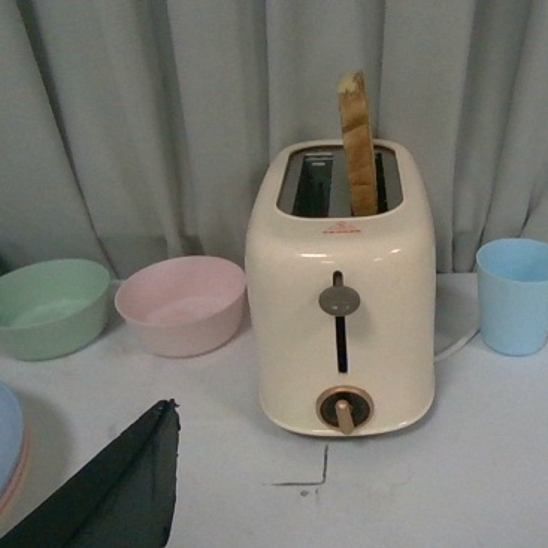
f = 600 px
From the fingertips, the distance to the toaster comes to 10 inches.
